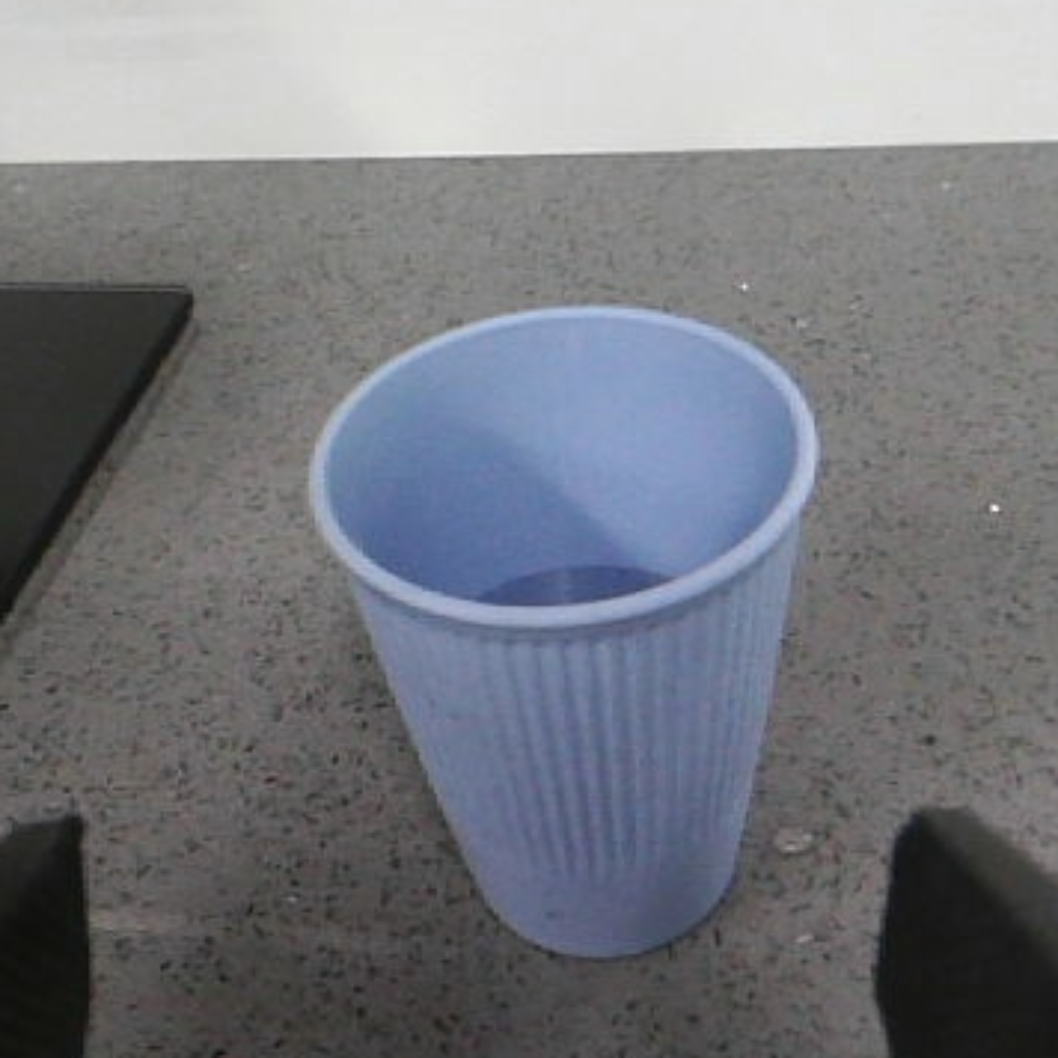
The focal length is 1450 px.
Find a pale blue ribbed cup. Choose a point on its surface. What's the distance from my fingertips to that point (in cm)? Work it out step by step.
Where the fingertips would meet: pixel (512, 919), depth ~ 11.7 cm
Pale blue ribbed cup: pixel (563, 494), depth ~ 28.5 cm
Ahead = object depth - fingertip depth = 28.5 - 11.7 = 16.8 cm
Right of the fingertips ~ 1.1 cm
Down from the fingertips ~ -3.8 cm
Straight-line distance = sqrt(ahead**2 + right**2 + down**2) = sqrt(16.8**2 + 1.1**2 + (-3.8)**2) = 17.3 cm
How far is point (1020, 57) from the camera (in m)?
0.491
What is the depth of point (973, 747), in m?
0.316
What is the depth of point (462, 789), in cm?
25.4
